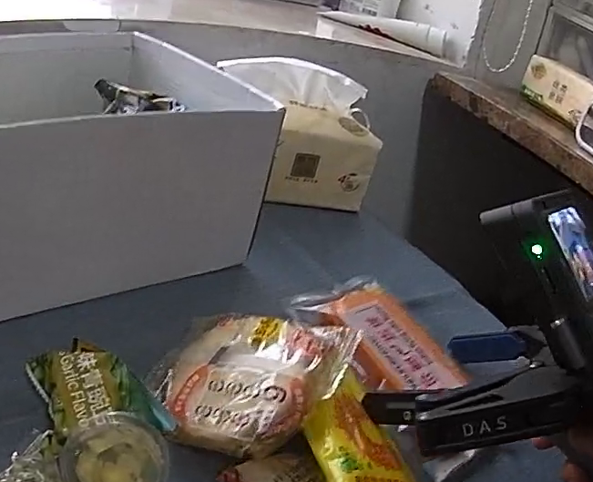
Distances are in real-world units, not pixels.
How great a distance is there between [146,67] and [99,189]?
21.3 centimetres

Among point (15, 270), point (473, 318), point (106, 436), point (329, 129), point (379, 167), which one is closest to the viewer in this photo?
point (106, 436)

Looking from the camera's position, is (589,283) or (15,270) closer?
(589,283)

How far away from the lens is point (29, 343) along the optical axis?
0.920 ft

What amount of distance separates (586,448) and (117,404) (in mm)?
218

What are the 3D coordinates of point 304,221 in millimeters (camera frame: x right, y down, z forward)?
(7, -17, 491)

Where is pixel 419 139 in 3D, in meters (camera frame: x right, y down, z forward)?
(0.193, -0.158, 0.846)

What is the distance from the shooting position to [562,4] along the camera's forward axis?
85.5 centimetres

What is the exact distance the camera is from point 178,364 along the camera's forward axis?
0.928 ft

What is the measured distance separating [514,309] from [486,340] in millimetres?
1158

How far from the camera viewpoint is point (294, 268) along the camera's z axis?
1.389ft

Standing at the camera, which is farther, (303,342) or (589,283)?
(303,342)

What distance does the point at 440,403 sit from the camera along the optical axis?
0.843 feet

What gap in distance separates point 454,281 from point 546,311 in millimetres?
249

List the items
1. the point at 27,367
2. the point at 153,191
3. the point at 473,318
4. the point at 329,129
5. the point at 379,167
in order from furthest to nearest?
the point at 379,167
the point at 329,129
the point at 473,318
the point at 153,191
the point at 27,367

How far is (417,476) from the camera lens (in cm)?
28.4

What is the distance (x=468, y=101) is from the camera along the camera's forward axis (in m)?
0.740

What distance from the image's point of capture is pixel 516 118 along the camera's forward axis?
687mm

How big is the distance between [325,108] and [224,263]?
0.647ft

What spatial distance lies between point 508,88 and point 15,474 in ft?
2.925

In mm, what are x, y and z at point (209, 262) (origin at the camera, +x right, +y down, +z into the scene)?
(-59, 15, 380)

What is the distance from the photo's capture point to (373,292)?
1.232 feet

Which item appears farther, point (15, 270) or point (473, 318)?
point (473, 318)
